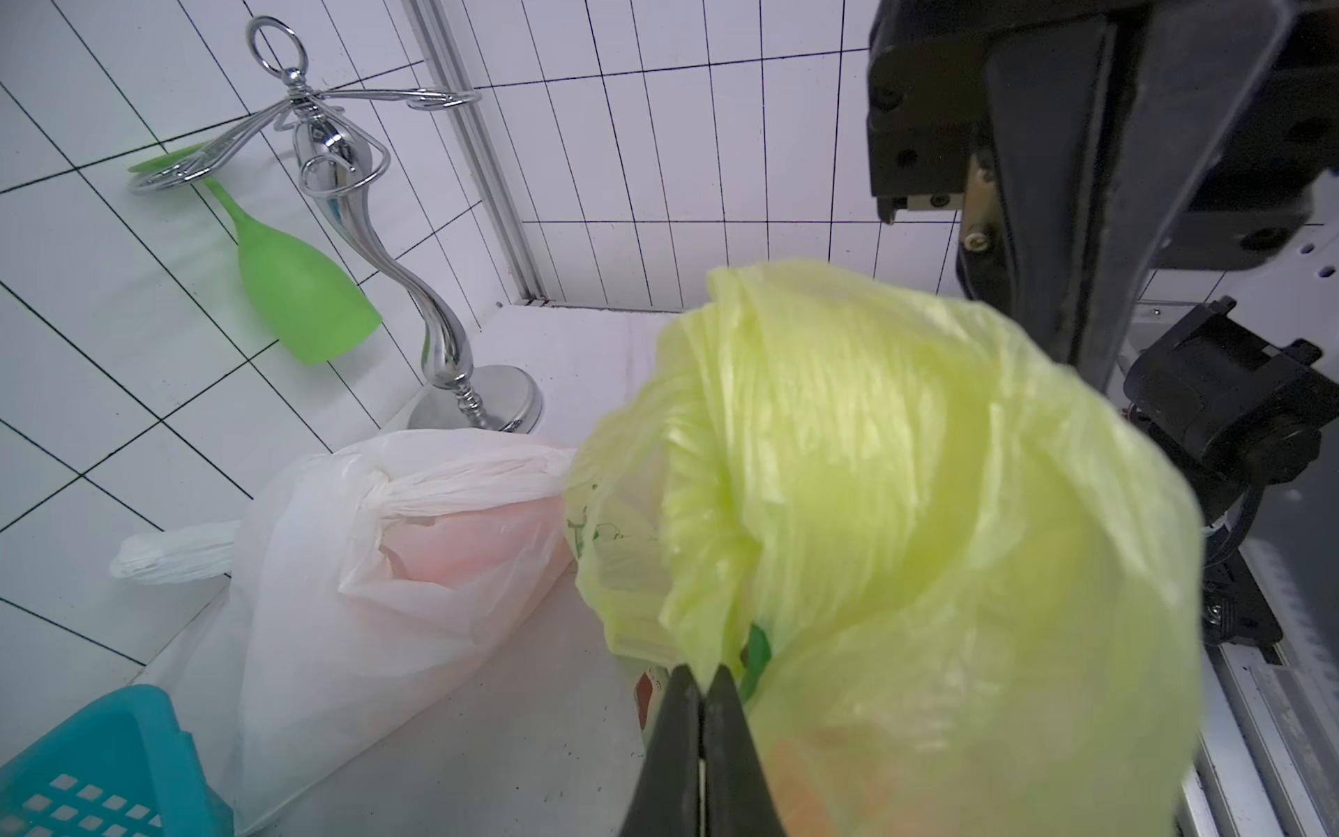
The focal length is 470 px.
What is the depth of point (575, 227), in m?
0.690
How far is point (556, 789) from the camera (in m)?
0.285
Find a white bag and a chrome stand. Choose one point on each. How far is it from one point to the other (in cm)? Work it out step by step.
White bag: pixel (439, 507), depth ≈ 33.6 cm
Chrome stand: pixel (490, 396), depth ≈ 53.6 cm
Offset across the image ≈ 9.8 cm
Depth offset = 53.6 - 33.6 = 20.0 cm
Straight-line distance = sqrt(offset across the image^2 + depth offset^2) = sqrt(9.8^2 + 20.0^2) = 22.3 cm
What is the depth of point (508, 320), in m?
0.685
